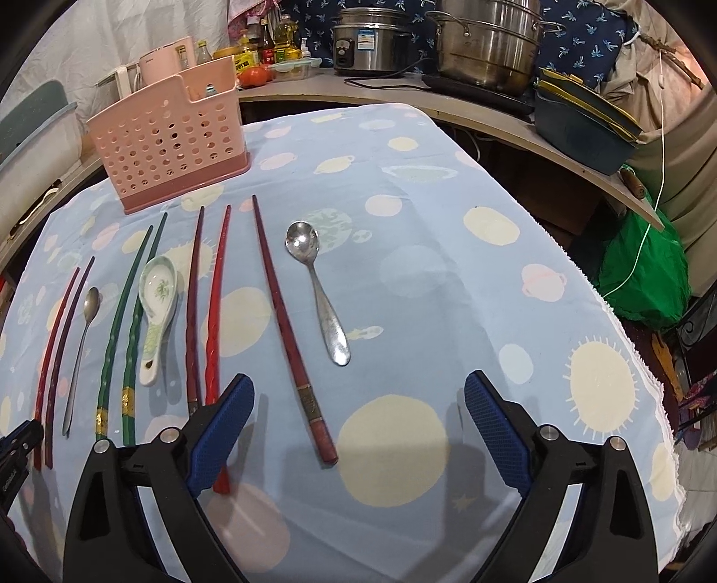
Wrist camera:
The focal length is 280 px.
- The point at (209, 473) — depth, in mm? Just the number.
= 66
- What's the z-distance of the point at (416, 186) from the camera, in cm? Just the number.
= 23.2
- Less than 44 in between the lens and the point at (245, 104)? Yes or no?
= Yes
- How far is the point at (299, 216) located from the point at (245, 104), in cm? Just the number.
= 70.0
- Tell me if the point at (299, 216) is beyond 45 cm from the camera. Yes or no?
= No
